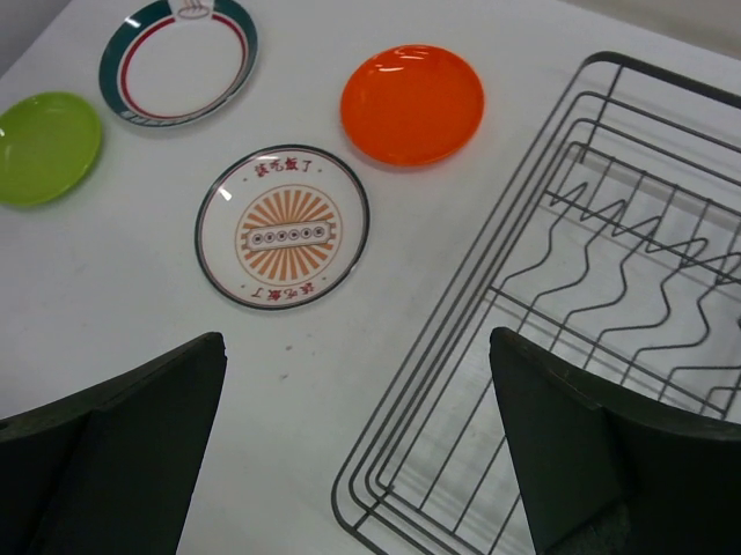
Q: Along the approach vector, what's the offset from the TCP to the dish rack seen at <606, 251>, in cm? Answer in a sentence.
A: The gripper's remaining advance to be level with the dish rack seen at <606, 251> is 21 cm.
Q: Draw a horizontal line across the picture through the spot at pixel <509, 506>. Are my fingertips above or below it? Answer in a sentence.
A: In the picture, the fingertips are above the spot at pixel <509, 506>.
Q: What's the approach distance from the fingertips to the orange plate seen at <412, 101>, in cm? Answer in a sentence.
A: The along-axis distance from the fingertips to the orange plate seen at <412, 101> works out to 38 cm.
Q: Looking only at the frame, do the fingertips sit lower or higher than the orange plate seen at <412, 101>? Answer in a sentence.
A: In the frame, the fingertips appear lower than the orange plate seen at <412, 101>.
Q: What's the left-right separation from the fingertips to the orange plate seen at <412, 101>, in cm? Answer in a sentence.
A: The horizontal offset in the image from the tool tip to the orange plate seen at <412, 101> is 5 cm right.
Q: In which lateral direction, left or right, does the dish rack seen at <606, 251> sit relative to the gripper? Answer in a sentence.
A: Relative to the end effector, the dish rack seen at <606, 251> falls on the right.
